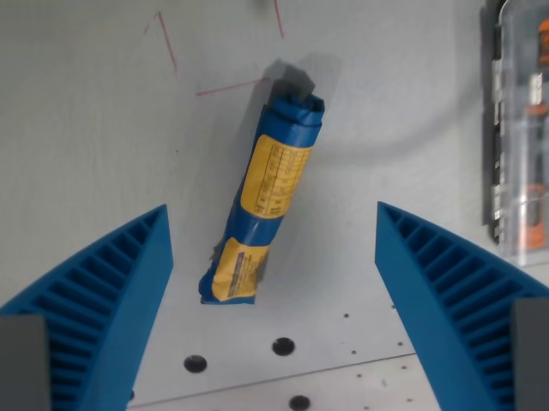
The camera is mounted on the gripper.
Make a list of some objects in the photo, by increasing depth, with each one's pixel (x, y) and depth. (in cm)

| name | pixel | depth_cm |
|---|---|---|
| blue and yellow tube | [287, 130] | 28.8 |
| clear plastic case | [521, 73] | 30.3 |

